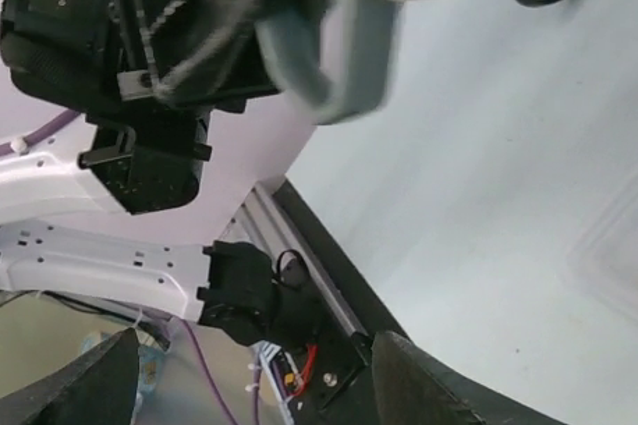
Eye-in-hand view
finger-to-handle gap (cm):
8.4
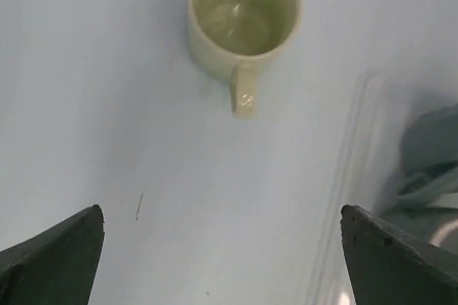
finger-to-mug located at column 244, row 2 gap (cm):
27.6
